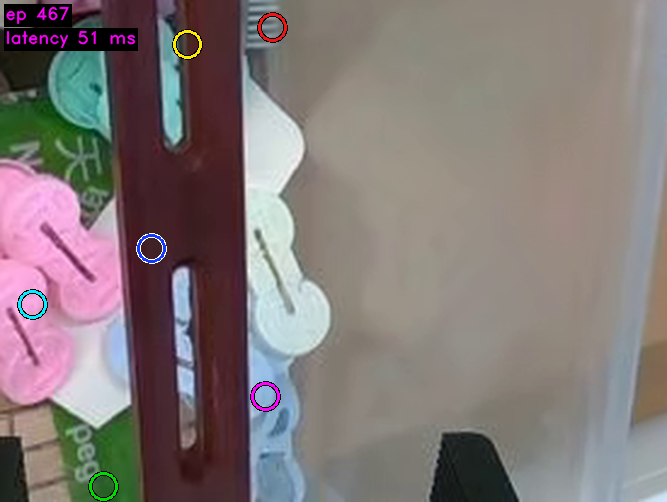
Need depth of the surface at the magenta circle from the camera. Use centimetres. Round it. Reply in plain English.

I'd say 31 cm.

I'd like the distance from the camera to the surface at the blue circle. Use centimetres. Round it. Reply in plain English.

Looks like 14 cm.

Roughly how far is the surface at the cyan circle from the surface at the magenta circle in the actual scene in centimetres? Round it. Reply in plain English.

Approximately 9 cm.

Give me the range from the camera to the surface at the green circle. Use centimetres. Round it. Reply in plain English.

Around 30 cm.

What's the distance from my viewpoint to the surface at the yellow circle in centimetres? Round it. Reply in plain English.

It's about 13 cm away.

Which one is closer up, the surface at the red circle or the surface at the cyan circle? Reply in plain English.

The surface at the cyan circle sits closer.

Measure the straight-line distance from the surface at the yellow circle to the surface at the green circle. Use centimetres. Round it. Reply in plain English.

Looks like 20 cm.

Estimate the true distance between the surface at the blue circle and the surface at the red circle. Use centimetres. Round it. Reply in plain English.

Roughly 18 cm.

